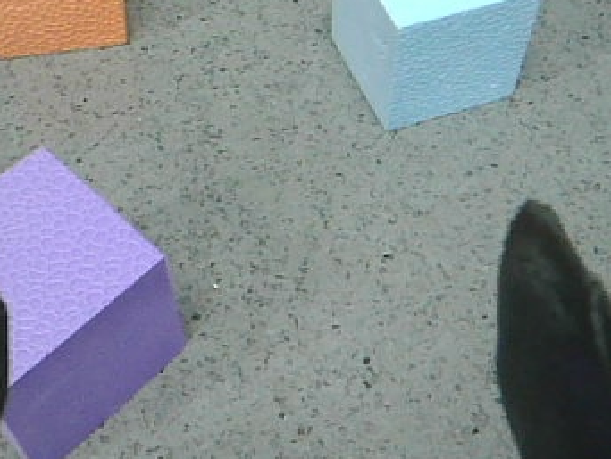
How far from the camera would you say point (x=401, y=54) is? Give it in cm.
Approx. 32.1 centimetres
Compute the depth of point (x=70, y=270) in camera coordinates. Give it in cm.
Approx. 25.2 centimetres
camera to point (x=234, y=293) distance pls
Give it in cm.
Approx. 31.5 centimetres
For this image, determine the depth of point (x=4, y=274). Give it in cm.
Approx. 25.1 centimetres
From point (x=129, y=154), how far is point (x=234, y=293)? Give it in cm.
Approx. 7.7 centimetres
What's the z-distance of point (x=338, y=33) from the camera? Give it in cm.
Approx. 37.3 centimetres
